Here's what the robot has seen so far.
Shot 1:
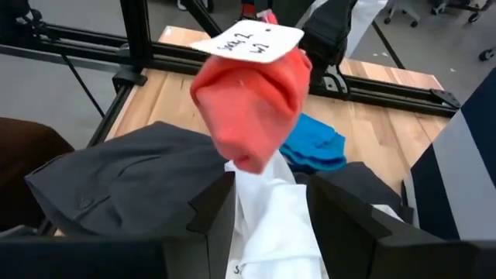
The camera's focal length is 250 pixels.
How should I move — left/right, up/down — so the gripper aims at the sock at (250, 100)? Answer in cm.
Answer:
left 1.0 and up 3.4
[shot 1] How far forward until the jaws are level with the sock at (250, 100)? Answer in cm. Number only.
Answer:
0.9
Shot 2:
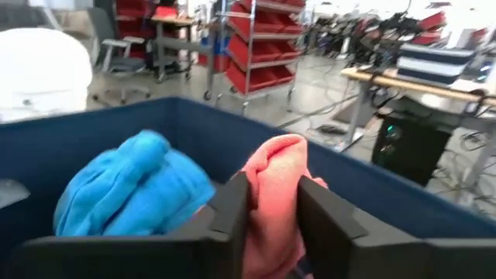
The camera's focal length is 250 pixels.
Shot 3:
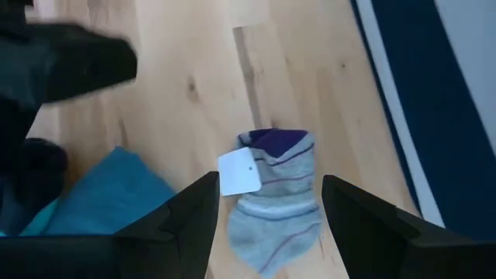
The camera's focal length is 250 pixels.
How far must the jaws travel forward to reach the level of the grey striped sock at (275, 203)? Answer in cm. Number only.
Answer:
7.3
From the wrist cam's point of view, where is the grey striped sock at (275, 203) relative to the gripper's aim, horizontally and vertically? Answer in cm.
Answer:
right 1.0 and down 5.9
